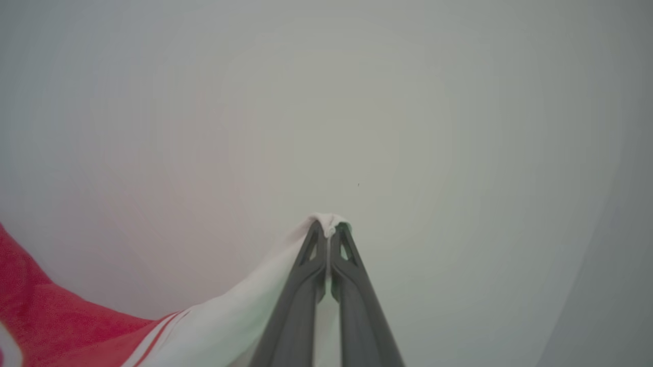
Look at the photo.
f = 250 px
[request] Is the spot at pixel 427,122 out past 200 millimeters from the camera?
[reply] yep
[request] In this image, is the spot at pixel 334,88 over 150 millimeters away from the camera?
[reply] yep
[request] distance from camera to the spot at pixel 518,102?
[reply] approximately 279 millimeters
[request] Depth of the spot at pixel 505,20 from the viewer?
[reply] approximately 271 millimeters
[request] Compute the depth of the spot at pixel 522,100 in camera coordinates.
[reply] approximately 278 millimeters
